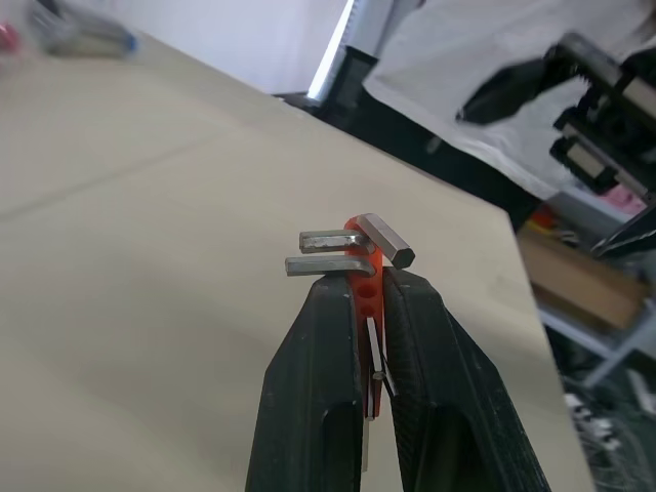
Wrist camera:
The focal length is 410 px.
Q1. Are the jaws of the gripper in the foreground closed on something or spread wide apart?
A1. They are closed on something.

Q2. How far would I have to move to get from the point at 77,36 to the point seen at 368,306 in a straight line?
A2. 0.530 m

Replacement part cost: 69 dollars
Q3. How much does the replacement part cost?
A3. 69 dollars

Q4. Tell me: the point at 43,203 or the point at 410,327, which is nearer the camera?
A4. the point at 410,327

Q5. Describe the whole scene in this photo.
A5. A dark gripper is in the foreground above a pale tabletop, with a small tool set between its jaws. Another dark mechanical arm or gripper reaches in at the upper right. Behind the table are white sheet-like material and some blurry clutter, including a brown box-like item.

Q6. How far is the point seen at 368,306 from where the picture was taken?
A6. 0.092 m

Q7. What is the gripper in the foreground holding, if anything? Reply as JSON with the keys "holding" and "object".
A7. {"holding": true, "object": "set of metal hex keys in a red-orange holder"}

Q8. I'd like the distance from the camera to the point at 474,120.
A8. 0.222 m

